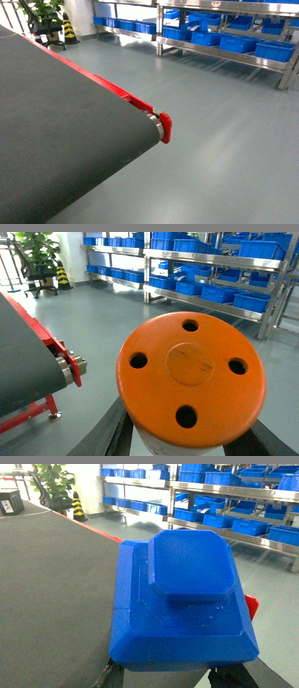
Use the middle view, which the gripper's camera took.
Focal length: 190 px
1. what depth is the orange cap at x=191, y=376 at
6.3 centimetres
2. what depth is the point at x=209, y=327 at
6.8 centimetres
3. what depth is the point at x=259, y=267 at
194.3 centimetres
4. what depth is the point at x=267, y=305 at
217.5 centimetres
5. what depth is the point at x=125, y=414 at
7.3 centimetres
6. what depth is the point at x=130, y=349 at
6.7 centimetres
